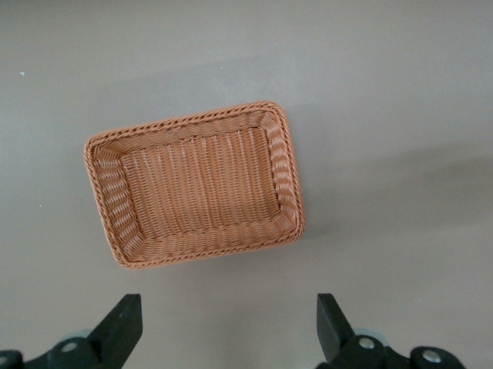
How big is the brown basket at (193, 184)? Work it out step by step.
True size ≈ 34.6 cm
Edge pixels: (98, 207), (296, 167)
Apparent size = √((296 − 98)² + (207 − 167)²) = 202 px
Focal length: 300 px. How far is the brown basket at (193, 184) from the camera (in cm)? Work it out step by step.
Distance = focal length × true size ÷ apparent size = 300 × 34.6 ÷ 202 = 51.4 cm
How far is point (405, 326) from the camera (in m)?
0.61
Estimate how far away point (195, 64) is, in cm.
53.0
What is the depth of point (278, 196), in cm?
56.4
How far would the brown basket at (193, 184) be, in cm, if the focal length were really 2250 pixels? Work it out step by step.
Distance = focal length × true size ÷ apparent size = 2250 × 34.6 ÷ 202 = 385.4 cm
